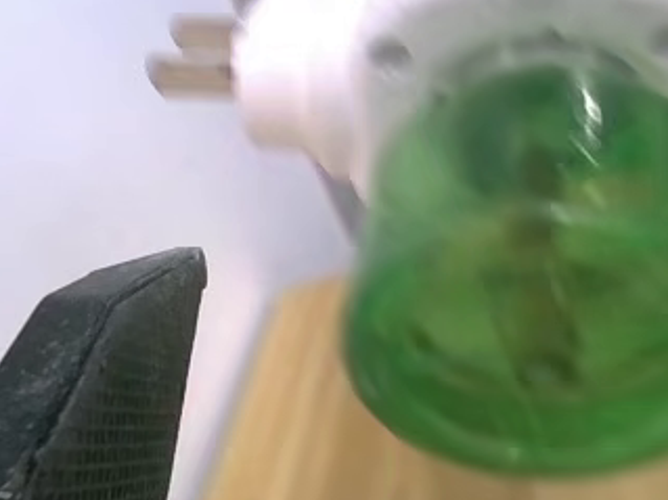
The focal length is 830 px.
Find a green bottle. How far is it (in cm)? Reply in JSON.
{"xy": [553, 319], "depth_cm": 9.2}
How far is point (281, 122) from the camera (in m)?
0.12
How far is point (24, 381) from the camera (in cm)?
6.8
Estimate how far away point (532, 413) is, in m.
0.10
